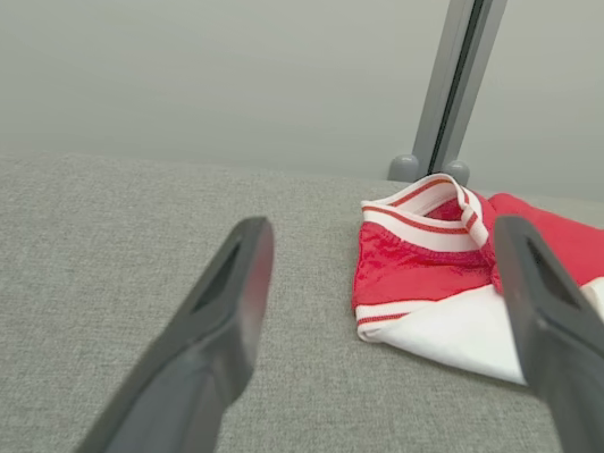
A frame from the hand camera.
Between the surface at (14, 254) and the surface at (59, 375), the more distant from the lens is the surface at (14, 254).
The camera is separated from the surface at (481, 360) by 0.234 m.
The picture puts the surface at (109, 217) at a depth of 0.325 m.
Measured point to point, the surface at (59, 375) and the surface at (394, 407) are 0.128 m apart.
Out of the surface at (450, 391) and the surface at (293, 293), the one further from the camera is the surface at (293, 293).
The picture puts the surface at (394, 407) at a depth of 0.225 m.
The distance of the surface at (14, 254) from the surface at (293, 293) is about 0.132 m.
